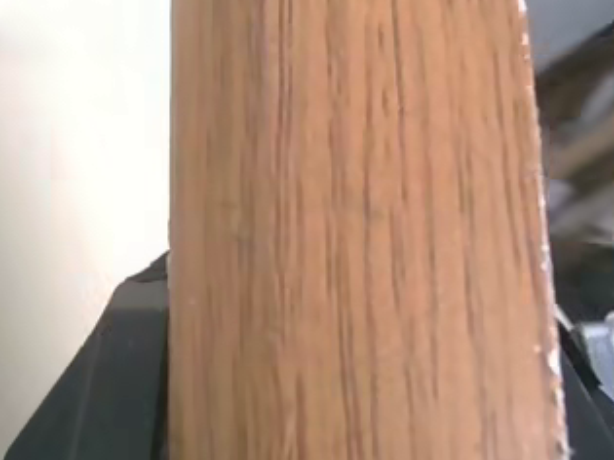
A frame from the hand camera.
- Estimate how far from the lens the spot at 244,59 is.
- 6.0 cm
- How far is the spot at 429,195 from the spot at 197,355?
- 2.2 cm
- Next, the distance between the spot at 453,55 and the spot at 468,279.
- 1.8 cm
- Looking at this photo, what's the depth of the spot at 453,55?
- 6.1 cm
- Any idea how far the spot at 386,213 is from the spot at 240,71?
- 1.6 cm
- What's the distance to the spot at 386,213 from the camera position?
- 5.8 cm
